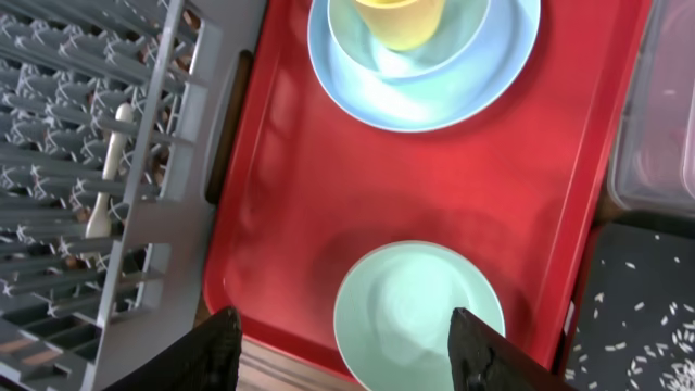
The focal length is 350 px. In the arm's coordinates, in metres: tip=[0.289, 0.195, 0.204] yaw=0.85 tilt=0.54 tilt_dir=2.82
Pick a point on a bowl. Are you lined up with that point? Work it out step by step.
Bowl: at (411, 281)
Spot straight below the gripper: (399, 253)
Gap right in the image ≈ 0.008 m
Gap up in the image ≈ -0.025 m
Image right, in the arm's axes = (cos(yaw), sin(yaw)) = (cos(0.85), sin(0.85)) = (0.660, 0.751)
Image up, in the arm's axes = (-sin(yaw), cos(yaw)) = (-0.751, 0.660)
Move = gap right · image right + gap up · image up = 0.008 · (0.660, 0.751) + (-0.025) · (-0.751, 0.660) = (0.024, -0.010) m
New position = tip + move = (0.289, 0.195) + (0.024, -0.010) = (0.313, 0.185) m
Distance to move = √(0.024² + (-0.010)²) = 0.026 m
Lined up (within 0.02 m)? 0.026 ≥ 0.02, so no
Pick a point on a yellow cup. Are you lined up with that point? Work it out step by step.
Yellow cup: at (402, 21)
Spot straight below the gripper: (399, 253)
Gap right in the image ≈ 0.006 m
Gap up in the image ≈ 0.166 m
Image right, in the arm's axes = (cos(yaw), sin(yaw)) = (cos(0.85), sin(0.85)) = (0.660, 0.751)
Image up, in the arm's axes = (-sin(yaw), cos(yaw)) = (-0.751, 0.660)
Move = gap right · image right + gap up · image up = 0.006 · (0.660, 0.751) + 0.166 · (-0.751, 0.660) = (-0.121, 0.114) m
New position = tip + move = (0.289, 0.195) + (-0.121, 0.114) = (0.168, 0.309) m
Distance to move = √((-0.121)² + 0.114²) = 0.166 m
Lined up (within 0.02 m)? 0.166 ≥ 0.02, so no
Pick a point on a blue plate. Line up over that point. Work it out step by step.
Blue plate: at (420, 104)
Spot straight below the gripper: (399, 253)
Gap right in the image ≈ 0.017 m
Gap up in the image ≈ 0.123 m
Image right, in the arm's axes = (cos(yaw), sin(yaw)) = (cos(0.85), sin(0.85)) = (0.660, 0.751)
Image up, in the arm's axes = (-sin(yaw), cos(yaw)) = (-0.751, 0.660)
Move = gap right · image right + gap up · image up = 0.017 · (0.660, 0.751) + 0.123 · (-0.751, 0.660) = (-0.081, 0.094) m
New position = tip + move = (0.289, 0.195) + (-0.081, 0.094) = (0.208, 0.289) m
Distance to move = √((-0.081)² + 0.094²) = 0.124 m
Already lined up (within 0.02 m)? 0.124 ≥ 0.02, so no
